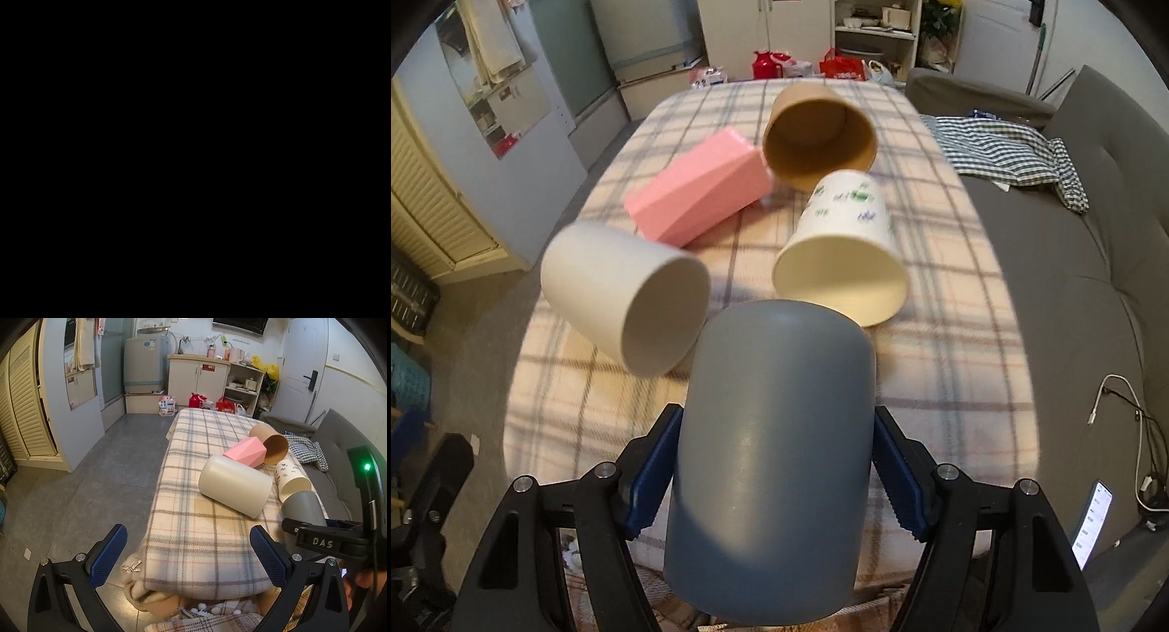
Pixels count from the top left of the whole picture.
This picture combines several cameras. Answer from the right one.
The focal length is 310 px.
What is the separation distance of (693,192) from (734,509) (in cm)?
17.2

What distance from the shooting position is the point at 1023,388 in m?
0.154

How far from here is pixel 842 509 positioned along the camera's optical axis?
77 millimetres

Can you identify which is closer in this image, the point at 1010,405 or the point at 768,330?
the point at 768,330

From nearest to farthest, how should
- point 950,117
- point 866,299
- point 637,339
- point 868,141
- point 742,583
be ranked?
point 742,583, point 637,339, point 866,299, point 868,141, point 950,117

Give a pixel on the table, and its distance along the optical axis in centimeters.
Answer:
[951,393], 15.9 centimeters

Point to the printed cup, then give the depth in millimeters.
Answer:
(842,253), 139 millimeters

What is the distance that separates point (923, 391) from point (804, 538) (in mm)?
122

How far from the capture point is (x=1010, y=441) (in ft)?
0.456

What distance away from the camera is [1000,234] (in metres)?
0.480

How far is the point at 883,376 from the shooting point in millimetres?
168

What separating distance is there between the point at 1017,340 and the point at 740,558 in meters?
0.214

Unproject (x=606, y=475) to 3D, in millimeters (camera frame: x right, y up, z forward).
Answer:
(-48, -43, 66)

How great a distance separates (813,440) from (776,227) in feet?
0.589

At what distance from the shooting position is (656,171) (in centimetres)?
28.1

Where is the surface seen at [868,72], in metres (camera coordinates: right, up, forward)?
(0.479, 1.337, 1.235)

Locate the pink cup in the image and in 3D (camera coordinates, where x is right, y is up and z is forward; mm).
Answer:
(703, 188), at (-48, 80, 177)

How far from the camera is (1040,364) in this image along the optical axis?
35.5 cm

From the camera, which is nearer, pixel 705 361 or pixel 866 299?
pixel 705 361

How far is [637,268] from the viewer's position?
12.9 cm

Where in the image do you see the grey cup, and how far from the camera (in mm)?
[773,458], 77 mm

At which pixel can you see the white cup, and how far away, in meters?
[628, 298], 0.122 meters
